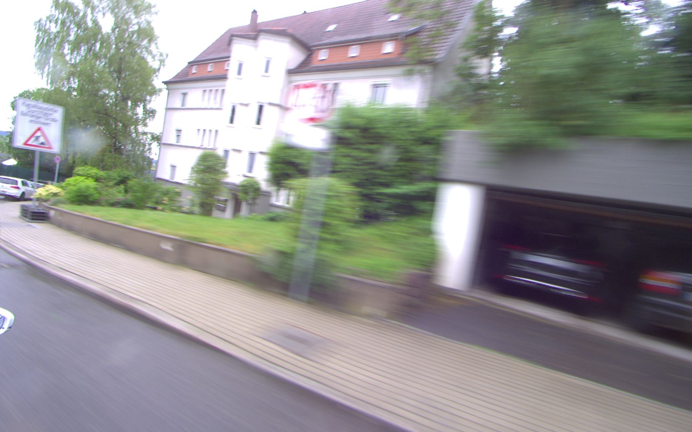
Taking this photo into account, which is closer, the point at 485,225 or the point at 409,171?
the point at 485,225

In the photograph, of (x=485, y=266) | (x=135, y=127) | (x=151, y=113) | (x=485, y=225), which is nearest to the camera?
(x=485, y=225)

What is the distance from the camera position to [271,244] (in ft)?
20.5

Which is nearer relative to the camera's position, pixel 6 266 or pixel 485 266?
pixel 6 266

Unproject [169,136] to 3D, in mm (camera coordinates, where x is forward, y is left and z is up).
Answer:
(30330, 15181, 7281)

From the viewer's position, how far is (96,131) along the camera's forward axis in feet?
92.2

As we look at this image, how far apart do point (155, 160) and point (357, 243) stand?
107 feet

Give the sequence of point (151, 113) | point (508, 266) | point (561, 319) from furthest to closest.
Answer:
point (151, 113) → point (508, 266) → point (561, 319)

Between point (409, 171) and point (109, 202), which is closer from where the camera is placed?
point (409, 171)

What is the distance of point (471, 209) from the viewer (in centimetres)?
638

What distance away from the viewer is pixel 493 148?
5485mm

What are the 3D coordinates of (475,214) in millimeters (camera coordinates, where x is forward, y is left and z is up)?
(6478, -2337, 206)

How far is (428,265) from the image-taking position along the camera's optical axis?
6.12 m

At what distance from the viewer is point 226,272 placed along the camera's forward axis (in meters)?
6.56

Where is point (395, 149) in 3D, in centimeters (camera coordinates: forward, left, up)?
(844, -115, 175)

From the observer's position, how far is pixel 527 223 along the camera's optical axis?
36.5ft

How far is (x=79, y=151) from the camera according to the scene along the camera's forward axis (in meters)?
27.9

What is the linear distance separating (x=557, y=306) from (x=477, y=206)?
2.68 metres

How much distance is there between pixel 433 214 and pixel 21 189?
2800 centimetres

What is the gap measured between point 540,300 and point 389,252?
11.6 ft

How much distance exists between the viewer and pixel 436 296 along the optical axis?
20.5ft

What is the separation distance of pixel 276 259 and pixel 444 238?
3078 mm

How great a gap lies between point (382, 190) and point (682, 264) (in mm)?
5658
